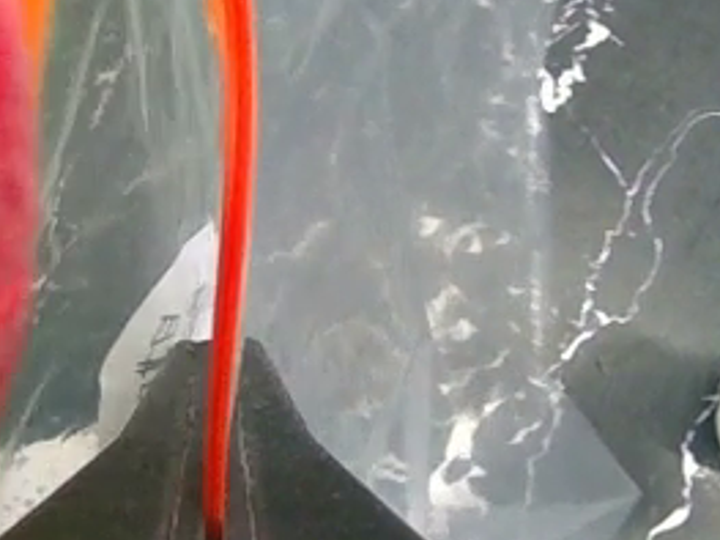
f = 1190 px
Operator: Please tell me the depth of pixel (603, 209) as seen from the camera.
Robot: It's roughly 37.6cm from the lens.
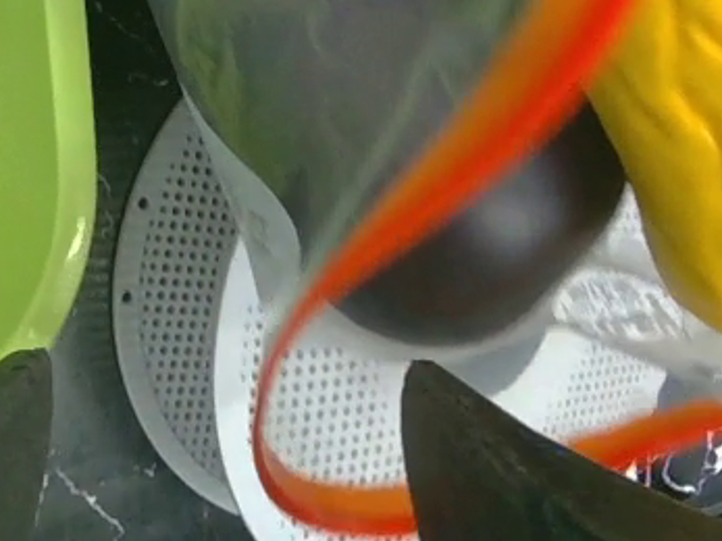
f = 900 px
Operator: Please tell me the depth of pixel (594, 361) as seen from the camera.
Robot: It's roughly 32.3cm from the lens.
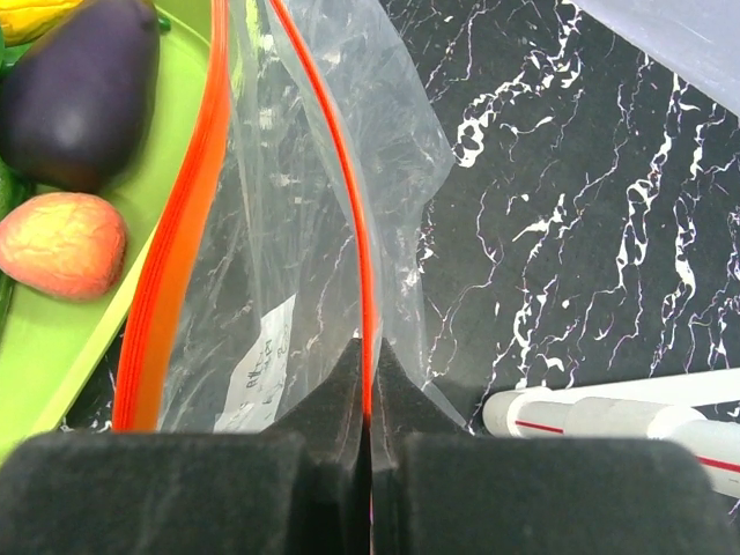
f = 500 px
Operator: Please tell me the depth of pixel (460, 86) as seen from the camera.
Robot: It's roughly 40.9cm from the lens.
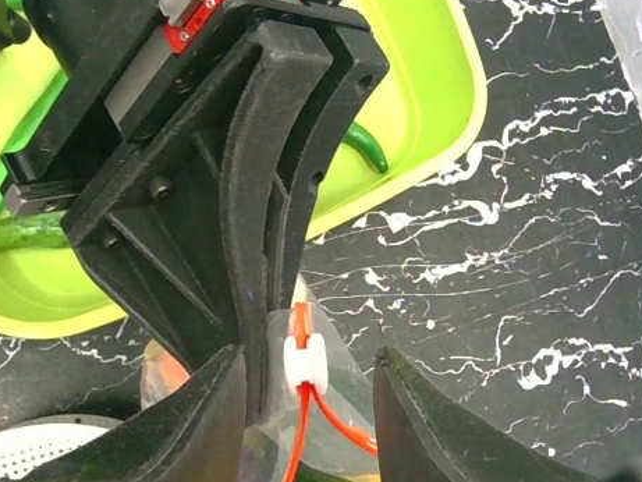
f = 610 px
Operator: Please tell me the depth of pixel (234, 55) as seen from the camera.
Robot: It's roughly 14.0cm from the lens.
